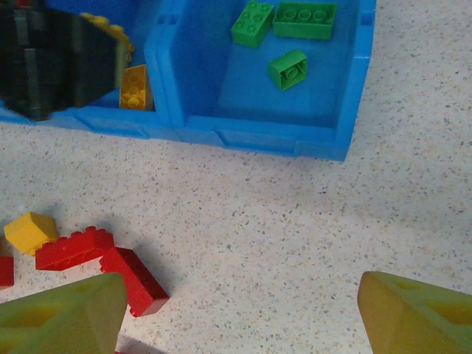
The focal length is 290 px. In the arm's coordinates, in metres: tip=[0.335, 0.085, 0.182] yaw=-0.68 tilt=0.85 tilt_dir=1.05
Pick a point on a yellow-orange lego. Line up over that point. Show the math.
Yellow-orange lego: at (30, 231)
Going straight down, the gripper lands at: (277, 290)
Error right in the image ≈ -0.244 m
Error up in the image ≈ 0.056 m
Image right, in the arm's axes = (cos(yaw), sin(yaw)) = (cos(-0.68), sin(-0.68)) = (0.778, -0.629)
Image up, in the arm's axes = (-sin(yaw), cos(yaw)) = (0.629, 0.778)
Move = error right · image right + error up · image up = -0.244 · (0.778, -0.629) + 0.056 · (0.629, 0.778) = (-0.155, 0.197) m
New position = tip + move = (0.335, 0.085) + (-0.155, 0.197) = (0.180, 0.282) m
Length of the move = √((-0.155)² + 0.197²) = 0.251 m
Lined up to begin with (within 0.02 m)? 0.251 ≥ 0.02, so no
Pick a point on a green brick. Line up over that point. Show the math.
Green brick: at (251, 27)
Going straight down, the gripper lands at: (277, 290)
Error right in the image ≈ -0.011 m
Error up in the image ≈ 0.275 m
Image right, in the arm's axes = (cos(yaw), sin(yaw)) = (cos(-0.68), sin(-0.68)) = (0.778, -0.629)
Image up, in the arm's axes = (-sin(yaw), cos(yaw)) = (0.629, 0.778)
Move = error right · image right + error up · image up = -0.011 · (0.778, -0.629) + 0.275 · (0.629, 0.778) = (0.164, 0.221) m
New position = tip + move = (0.335, 0.085) + (0.164, 0.221) = (0.499, 0.306) m
Length of the move = √(0.164² + 0.221²) = 0.275 m
Lined up to begin with (within 0.02 m)? 0.275 ≥ 0.02, so no
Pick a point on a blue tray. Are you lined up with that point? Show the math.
Blue tray: at (217, 97)
Going straight down, the gripper lands at: (277, 290)
Error right in the image ≈ -0.055 m
Error up in the image ≈ 0.200 m
Image right, in the arm's axes = (cos(yaw), sin(yaw)) = (cos(-0.68), sin(-0.68)) = (0.778, -0.629)
Image up, in the arm's axes = (-sin(yaw), cos(yaw)) = (0.629, 0.778)
Move = error right · image right + error up · image up = -0.055 · (0.778, -0.629) + 0.200 · (0.629, 0.778) = (0.083, 0.190) m
New position = tip + move = (0.335, 0.085) + (0.083, 0.190) = (0.418, 0.275) m
Length of the move = √(0.083² + 0.190²) = 0.207 m
Lined up (within 0.02 m)? 0.207 ≥ 0.02, so no
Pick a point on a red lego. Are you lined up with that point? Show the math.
Red lego: at (89, 245)
Going straight down, the gripper lands at: (277, 290)
Error right in the image ≈ -0.169 m
Error up in the image ≈ 0.040 m
Image right, in the arm's axes = (cos(yaw), sin(yaw)) = (cos(-0.68), sin(-0.68)) = (0.778, -0.629)
Image up, in the arm's axes = (-sin(yaw), cos(yaw)) = (0.629, 0.778)
Move = error right · image right + error up · image up = -0.169 · (0.778, -0.629) + 0.040 · (0.629, 0.778) = (-0.106, 0.137) m
New position = tip + move = (0.335, 0.085) + (-0.106, 0.137) = (0.229, 0.222) m
Length of the move = √((-0.106)² + 0.137²) = 0.173 m
Lined up (within 0.02 m)? 0.173 ≥ 0.02, so no
